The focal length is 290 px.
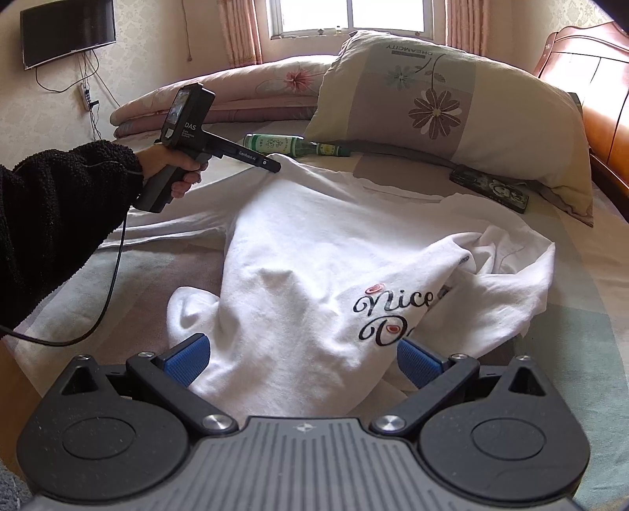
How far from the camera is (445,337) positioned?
223 millimetres

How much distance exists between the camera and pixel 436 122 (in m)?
0.480

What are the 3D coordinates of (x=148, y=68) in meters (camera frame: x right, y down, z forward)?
(-1.238, -1.596, 1.664)

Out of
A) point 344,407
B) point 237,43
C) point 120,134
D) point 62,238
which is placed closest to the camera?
point 344,407

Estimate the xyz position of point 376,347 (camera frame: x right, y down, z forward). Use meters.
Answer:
(0.046, 0.049, 0.179)

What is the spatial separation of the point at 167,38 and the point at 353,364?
2.806 metres

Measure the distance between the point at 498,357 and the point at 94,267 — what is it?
0.532m

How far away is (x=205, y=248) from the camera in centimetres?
38.0

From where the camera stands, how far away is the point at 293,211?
0.391m

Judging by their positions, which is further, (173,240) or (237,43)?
(237,43)

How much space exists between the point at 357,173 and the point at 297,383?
43.1 cm

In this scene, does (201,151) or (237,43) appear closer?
(201,151)

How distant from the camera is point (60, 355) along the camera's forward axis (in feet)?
0.825

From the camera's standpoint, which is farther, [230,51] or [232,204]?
[230,51]

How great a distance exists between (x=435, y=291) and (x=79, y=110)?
214.5cm

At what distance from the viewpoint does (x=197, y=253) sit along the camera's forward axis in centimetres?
37.2

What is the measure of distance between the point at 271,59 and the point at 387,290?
2.756m

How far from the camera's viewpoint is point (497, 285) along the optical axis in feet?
0.746

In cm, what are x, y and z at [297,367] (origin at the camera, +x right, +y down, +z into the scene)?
(-0.4, 6.3, 18.2)

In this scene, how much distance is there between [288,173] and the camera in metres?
0.436

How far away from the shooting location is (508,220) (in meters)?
0.354

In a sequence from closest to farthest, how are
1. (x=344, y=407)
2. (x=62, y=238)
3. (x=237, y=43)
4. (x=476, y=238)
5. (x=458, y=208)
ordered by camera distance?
1. (x=344, y=407)
2. (x=62, y=238)
3. (x=476, y=238)
4. (x=458, y=208)
5. (x=237, y=43)

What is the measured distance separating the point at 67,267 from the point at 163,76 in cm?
242.8
